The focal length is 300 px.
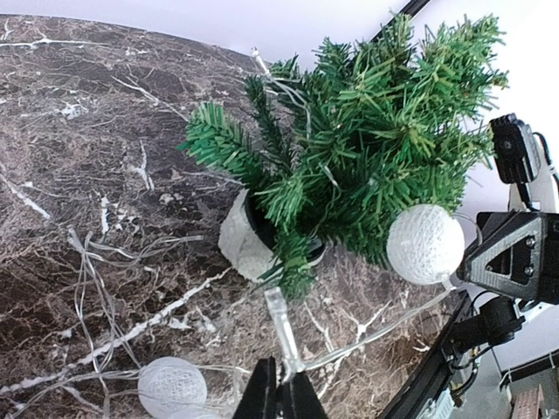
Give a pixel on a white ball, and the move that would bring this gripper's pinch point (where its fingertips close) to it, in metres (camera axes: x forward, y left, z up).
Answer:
(425, 245), offset (0.056, -0.081, 0.035)

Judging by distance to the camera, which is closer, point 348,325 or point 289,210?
point 289,210

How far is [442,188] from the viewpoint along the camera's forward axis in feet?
0.507

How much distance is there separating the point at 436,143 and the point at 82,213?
28.0 centimetres

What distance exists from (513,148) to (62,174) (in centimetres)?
39.2

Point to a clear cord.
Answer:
[278, 327]

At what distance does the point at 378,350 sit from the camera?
0.360 metres

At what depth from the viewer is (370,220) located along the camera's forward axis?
181mm

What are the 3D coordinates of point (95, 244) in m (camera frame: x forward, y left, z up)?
(0.229, 0.154, -0.030)

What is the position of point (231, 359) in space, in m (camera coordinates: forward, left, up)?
(0.247, 0.037, -0.134)

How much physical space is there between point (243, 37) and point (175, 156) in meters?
0.432

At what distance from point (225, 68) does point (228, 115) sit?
0.494 ft

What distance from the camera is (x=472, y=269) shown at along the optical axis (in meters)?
0.159

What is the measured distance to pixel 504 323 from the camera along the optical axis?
15.54 inches

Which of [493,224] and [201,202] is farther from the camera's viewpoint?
[201,202]

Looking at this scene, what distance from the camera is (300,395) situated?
6.7cm

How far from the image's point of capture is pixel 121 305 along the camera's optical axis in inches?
8.55

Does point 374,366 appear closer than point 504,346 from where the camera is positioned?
Yes

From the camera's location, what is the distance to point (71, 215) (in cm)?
22.7
